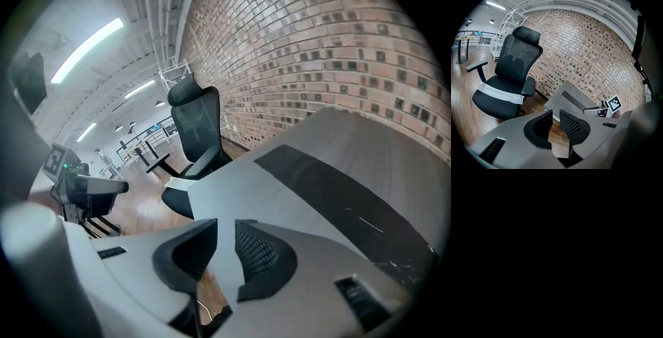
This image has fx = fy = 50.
Could you figure out which of the spot at pixel (564, 63) and the spot at pixel (513, 73) is farther away?

That's the spot at pixel (564, 63).

Depth of the spot at pixel (582, 99) from the viewer?

Close to 56.6 centimetres.

When you look at this photo, can you tell me which of the two, the spot at pixel (546, 81) or the spot at pixel (566, 63), is positioned farther away from the camera that took it?

The spot at pixel (546, 81) is the more distant one.

What is the Euclidean distance between the spot at pixel (546, 81) and the spot at pixel (582, 99)?

The distance is about 75.2 centimetres.

I'd like the distance from the camera to the spot at pixel (602, 78).

The depth is 70.6 centimetres.

What depth does the camera see the spot at pixel (598, 84) at?

Its depth is about 74.8 centimetres.

Determine the distance from the spot at pixel (598, 84) to the spot at pixel (564, 63).

Roughly 71.8 centimetres.

